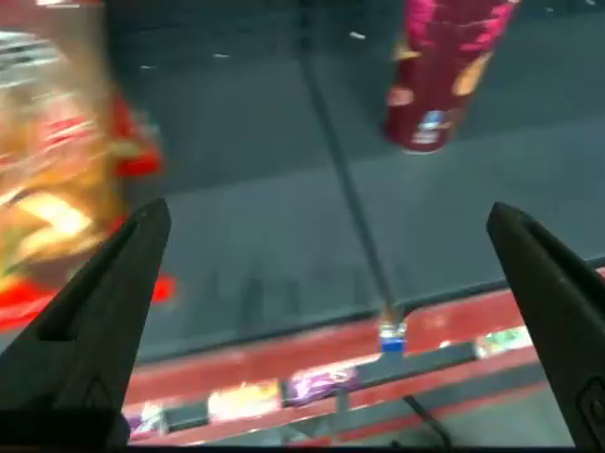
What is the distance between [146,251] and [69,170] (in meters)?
0.203

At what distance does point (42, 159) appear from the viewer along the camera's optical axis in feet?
0.865

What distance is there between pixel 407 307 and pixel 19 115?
0.294 m

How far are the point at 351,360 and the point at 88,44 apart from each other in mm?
289

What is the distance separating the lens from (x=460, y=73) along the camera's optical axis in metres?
0.304

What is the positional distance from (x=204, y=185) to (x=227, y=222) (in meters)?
0.045

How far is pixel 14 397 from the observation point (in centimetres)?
6.5

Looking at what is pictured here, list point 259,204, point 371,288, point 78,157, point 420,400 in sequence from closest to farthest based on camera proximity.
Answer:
point 78,157 → point 371,288 → point 259,204 → point 420,400

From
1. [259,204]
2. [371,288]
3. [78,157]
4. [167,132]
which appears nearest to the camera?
[78,157]

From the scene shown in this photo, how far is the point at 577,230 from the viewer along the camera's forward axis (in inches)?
13.25

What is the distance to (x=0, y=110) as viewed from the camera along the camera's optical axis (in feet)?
0.854

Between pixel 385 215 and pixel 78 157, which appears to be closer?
pixel 78 157

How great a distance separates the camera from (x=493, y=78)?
0.427 metres

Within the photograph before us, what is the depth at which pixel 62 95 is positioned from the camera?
0.262 m

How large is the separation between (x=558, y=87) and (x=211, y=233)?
37.6 centimetres

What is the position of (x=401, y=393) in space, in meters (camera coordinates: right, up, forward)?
(0.168, -0.285, 0.693)

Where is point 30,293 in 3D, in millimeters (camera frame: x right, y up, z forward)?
(-187, -47, 281)

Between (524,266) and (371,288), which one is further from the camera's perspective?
(371,288)

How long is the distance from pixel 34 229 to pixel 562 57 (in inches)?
20.43

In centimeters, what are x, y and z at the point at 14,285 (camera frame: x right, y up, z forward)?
(-19.4, -4.0, 27.5)

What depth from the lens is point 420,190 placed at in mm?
359

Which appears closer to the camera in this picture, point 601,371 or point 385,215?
point 601,371

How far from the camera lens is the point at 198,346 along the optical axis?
28.9 centimetres
